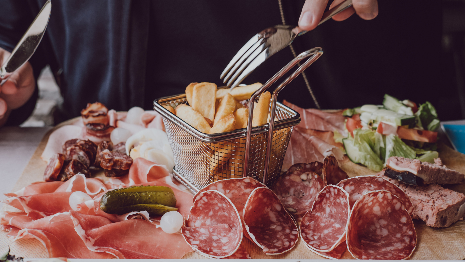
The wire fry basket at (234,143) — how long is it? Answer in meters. 0.162 m end to end.
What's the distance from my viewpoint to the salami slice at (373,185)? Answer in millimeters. I'd say 277 mm.
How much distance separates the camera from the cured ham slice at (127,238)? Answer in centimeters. 26.1 cm or so.
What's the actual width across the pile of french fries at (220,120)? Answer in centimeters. roughly 9.0 cm
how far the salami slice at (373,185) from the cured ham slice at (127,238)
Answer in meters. They're about 0.194 m apart.
